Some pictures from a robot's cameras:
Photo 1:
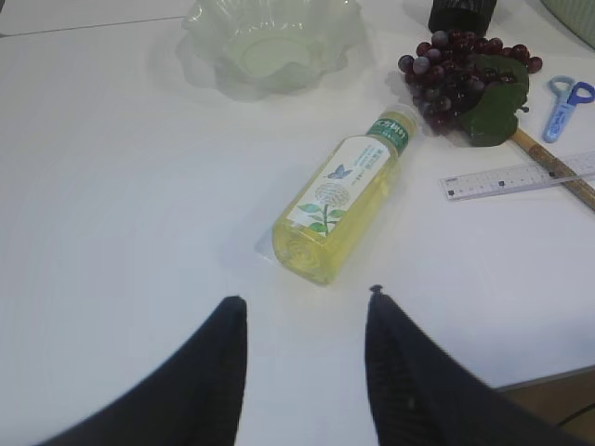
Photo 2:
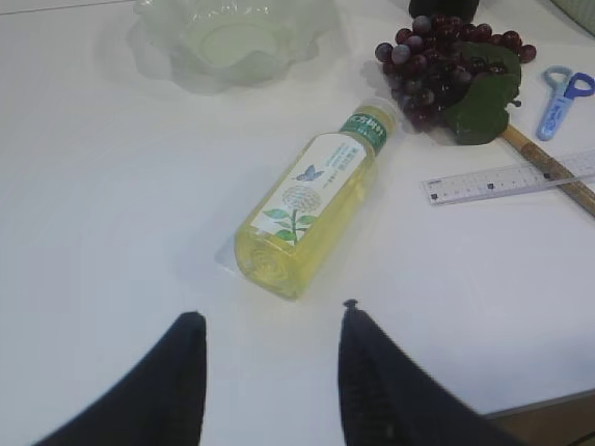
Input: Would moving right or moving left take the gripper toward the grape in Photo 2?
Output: Right.
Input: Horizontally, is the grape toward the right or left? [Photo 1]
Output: Right.
